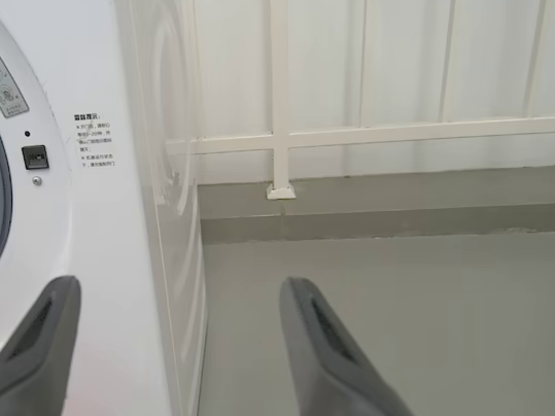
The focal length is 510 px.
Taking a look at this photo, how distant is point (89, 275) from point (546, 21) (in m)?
1.281

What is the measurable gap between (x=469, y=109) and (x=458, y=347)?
0.768 meters

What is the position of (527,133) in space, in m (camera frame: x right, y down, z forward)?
(0.627, -0.187, 1.476)

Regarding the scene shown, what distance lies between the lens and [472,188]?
1.490 m

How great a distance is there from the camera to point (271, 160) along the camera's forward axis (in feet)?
5.012

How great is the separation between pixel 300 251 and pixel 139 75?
937mm

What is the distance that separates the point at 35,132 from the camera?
0.435 m

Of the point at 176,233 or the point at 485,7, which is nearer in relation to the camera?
the point at 176,233

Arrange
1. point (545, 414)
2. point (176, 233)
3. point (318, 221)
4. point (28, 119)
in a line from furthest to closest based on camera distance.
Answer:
point (318, 221) → point (545, 414) → point (176, 233) → point (28, 119)

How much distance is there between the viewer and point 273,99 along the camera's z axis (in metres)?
1.357

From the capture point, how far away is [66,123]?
416 millimetres

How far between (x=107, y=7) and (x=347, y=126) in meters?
1.184

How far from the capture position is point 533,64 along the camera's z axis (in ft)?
4.582

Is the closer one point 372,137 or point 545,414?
point 545,414

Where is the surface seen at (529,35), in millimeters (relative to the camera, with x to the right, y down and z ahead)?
(618, -430, 1460)

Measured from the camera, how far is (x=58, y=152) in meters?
0.442

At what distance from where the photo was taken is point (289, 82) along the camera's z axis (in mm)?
1475

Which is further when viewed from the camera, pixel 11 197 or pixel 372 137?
pixel 372 137

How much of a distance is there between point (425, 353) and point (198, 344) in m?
0.411

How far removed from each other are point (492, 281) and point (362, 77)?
58.3cm

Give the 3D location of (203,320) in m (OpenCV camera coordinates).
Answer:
(-0.138, 0.210, 0.924)

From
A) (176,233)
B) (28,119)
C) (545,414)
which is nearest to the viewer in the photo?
(28,119)

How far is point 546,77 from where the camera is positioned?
5.000 ft
